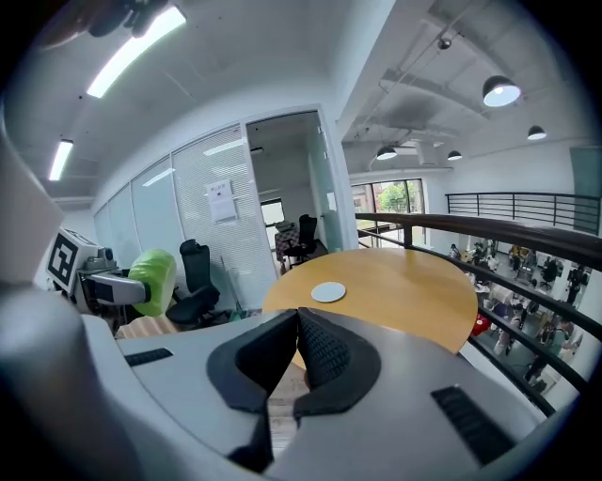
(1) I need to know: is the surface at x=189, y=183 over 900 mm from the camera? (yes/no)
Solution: Yes.
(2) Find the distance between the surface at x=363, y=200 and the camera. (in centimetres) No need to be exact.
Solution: 492 cm.
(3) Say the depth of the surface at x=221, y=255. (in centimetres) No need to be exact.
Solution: 160 cm.
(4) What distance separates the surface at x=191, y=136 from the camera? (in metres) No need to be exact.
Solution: 1.32 m.
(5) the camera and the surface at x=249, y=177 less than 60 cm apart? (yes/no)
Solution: No.
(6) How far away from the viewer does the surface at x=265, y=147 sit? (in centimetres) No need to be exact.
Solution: 363 cm.
